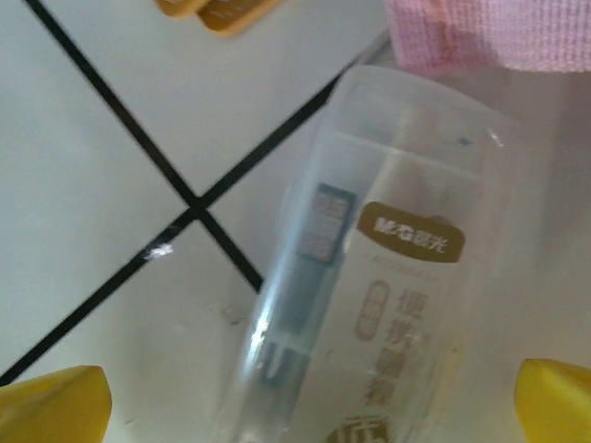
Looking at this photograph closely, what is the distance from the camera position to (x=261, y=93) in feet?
0.35

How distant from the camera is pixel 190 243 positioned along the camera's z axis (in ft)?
0.37

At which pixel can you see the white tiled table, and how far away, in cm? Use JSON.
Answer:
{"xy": [69, 165], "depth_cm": 11.7}

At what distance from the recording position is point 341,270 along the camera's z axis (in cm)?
8.9

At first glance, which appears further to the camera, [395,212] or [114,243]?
[114,243]

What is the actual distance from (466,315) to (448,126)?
4.4 cm

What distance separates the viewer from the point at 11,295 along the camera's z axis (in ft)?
0.40

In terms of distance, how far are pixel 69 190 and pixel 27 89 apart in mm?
32

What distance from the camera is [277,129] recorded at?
108 millimetres

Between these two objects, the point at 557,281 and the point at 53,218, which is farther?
the point at 53,218

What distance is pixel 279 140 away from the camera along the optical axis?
0.353ft

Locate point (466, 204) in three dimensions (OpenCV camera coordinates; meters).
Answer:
(0.037, -0.004, 0.090)

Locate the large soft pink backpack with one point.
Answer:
[510,18]

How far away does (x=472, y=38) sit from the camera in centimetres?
10.0

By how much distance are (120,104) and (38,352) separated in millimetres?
75

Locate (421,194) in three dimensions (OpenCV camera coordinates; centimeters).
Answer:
(2.6, -0.6, 8.7)

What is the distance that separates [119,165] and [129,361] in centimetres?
5.5

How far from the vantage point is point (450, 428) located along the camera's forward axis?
10.0cm
